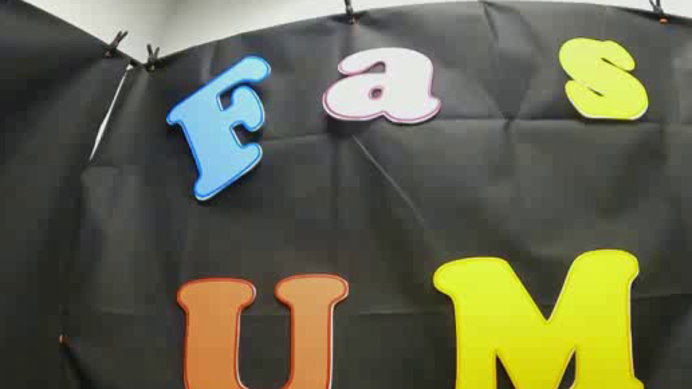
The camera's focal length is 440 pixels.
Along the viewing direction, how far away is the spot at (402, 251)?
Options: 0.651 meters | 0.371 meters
0.651 meters

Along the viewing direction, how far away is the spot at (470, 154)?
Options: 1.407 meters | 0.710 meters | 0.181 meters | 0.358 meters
0.710 meters

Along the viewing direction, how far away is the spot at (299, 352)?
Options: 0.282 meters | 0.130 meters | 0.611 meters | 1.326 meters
0.611 meters

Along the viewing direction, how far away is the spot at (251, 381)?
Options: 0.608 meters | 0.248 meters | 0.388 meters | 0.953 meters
0.608 meters

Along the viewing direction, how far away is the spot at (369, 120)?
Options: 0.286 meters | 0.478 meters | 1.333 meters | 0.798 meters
0.798 meters

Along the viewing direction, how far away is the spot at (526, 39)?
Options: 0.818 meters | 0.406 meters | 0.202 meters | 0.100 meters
0.818 meters

